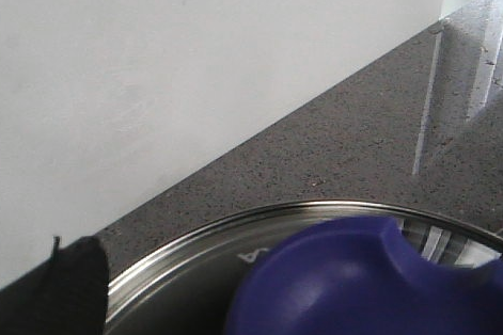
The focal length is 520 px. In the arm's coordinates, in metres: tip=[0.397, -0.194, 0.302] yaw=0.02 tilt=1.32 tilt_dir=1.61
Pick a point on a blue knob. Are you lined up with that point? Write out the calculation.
Blue knob: pixel (394, 322)
Spot straight below the gripper: (307, 278)
Gap right in the image ~ 0.017 m
Gap up in the image ~ -0.014 m
Image right, in the arm's axes = (cos(yaw), sin(yaw)) = (cos(0.02), sin(0.02)) = (1.000, 0.020)
Image up, in the arm's axes = (-sin(yaw), cos(yaw)) = (-0.020, 1.000)
Move = gap right * image right + gap up * image up = 0.017 * (1.000, 0.020) + (-0.014) * (-0.020, 1.000) = (0.017, -0.014) m
Goal = tip + move = (0.397, -0.194) + (0.017, -0.014) = (0.414, -0.208) m
Length of the move = sqrt(0.017**2 + (-0.014)**2) = 0.022 m
Lined up (within 0.02 m)? 0.022 >= 0.02, so no
